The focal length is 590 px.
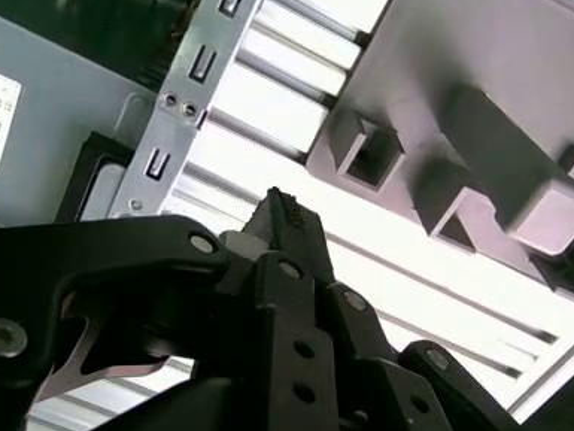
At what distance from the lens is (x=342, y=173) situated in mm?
343

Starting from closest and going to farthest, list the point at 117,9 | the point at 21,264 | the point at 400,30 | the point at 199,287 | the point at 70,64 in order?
the point at 21,264 → the point at 199,287 → the point at 70,64 → the point at 117,9 → the point at 400,30

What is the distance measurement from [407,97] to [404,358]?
0.879 feet

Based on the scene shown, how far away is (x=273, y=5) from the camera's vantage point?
34.3 cm

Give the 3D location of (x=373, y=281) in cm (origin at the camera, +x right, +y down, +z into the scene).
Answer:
(6.2, 4.8, 43.0)

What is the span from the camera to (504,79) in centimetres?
35.9

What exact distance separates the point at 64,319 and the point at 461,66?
31.4 cm

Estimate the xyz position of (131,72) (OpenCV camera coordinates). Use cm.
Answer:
(-5.4, -5.0, 20.7)

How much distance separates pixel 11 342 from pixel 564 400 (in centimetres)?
177.0

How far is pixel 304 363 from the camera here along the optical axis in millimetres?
89

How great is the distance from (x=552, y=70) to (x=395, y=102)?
8.9 centimetres

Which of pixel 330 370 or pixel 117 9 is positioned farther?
pixel 117 9

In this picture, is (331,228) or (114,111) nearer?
(114,111)

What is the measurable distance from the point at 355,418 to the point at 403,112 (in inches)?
11.53

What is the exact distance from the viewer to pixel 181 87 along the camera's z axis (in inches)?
7.46

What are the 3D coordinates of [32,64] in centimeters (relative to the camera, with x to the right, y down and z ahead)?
(-8.6, -5.1, 19.8)

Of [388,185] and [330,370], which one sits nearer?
[330,370]

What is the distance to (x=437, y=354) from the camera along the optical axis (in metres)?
0.12

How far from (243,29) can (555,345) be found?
390 mm

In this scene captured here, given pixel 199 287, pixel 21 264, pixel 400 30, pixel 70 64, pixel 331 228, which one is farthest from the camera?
pixel 331 228

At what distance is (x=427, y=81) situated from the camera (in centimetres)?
35.9

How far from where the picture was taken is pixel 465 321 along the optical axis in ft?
1.47

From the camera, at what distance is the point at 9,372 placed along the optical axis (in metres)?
0.07
